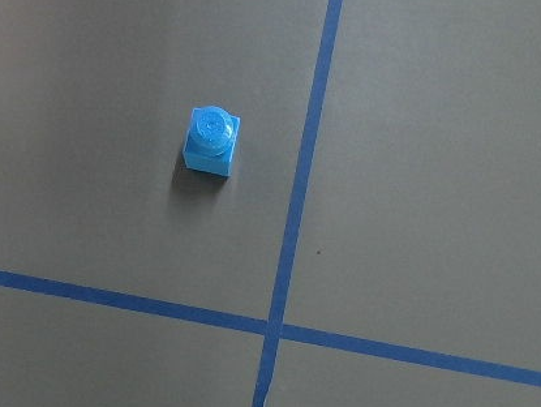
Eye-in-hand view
Input: The spot at pixel column 498, row 179 is how far from the spot at pixel column 507, row 213 (m)?
Output: 0.025
Input: Can you tell how far the spot at pixel column 104, row 189 is from the camera (m)?
Output: 0.408
Input: How far apart, point to point, are the spot at pixel column 408, row 120 and the spot at pixel column 104, row 189 (m)?
Output: 0.218
Input: Straight-line distance, the spot at pixel column 13, row 146 to the spot at pixel column 299, row 317 (m)?
Output: 0.227
Input: How far into the scene is the spot at pixel column 498, row 179, counting from the camera (m)?
Output: 0.434
Input: How far into the scene is the spot at pixel column 374, row 88, counting from the camera (m)?
Output: 0.438
Input: So is the spot at pixel column 13, row 146 further from the camera than 0.2 m, would you say?
Output: yep
Input: How far does the spot at pixel column 408, row 120 lie from the point of view of this shot (m)?
Output: 0.436
